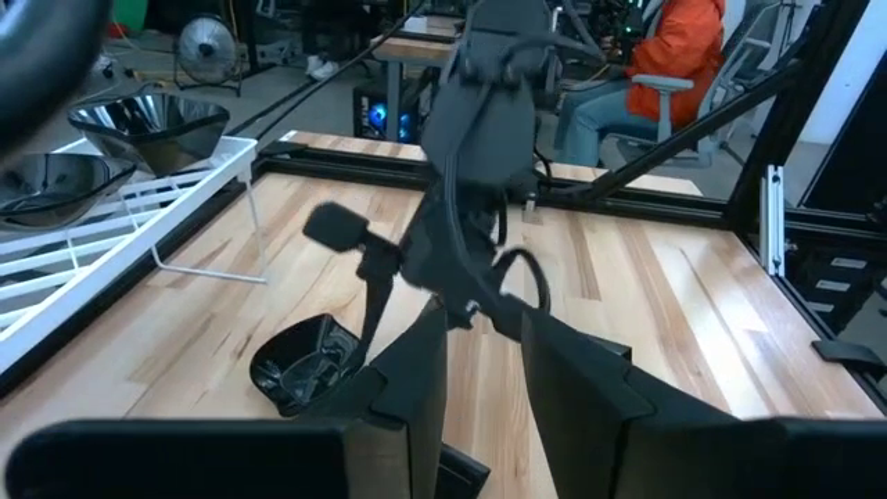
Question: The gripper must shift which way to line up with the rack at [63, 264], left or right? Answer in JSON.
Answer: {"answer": "left"}

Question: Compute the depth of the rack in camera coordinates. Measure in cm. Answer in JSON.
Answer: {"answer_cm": 25.9}

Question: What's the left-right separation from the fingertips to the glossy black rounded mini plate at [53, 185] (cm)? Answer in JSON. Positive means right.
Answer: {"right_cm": -27.6}

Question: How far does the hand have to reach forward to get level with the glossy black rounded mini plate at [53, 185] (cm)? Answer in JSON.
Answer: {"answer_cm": 19.9}

